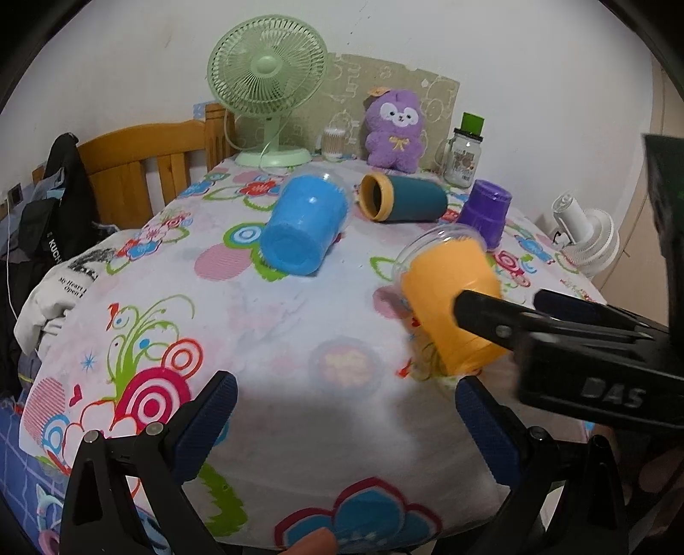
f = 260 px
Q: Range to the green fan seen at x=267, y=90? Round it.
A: Approximately 13 in
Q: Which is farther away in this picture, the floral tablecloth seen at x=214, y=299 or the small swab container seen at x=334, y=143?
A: The small swab container
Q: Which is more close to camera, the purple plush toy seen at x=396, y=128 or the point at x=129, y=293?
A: The point at x=129, y=293
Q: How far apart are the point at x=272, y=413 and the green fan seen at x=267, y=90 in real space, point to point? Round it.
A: Approximately 19 in
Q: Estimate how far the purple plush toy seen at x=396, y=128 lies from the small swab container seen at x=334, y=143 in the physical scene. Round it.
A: Approximately 6 in
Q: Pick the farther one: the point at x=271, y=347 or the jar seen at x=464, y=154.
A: The jar seen at x=464, y=154
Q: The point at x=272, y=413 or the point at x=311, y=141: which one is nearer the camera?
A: The point at x=272, y=413
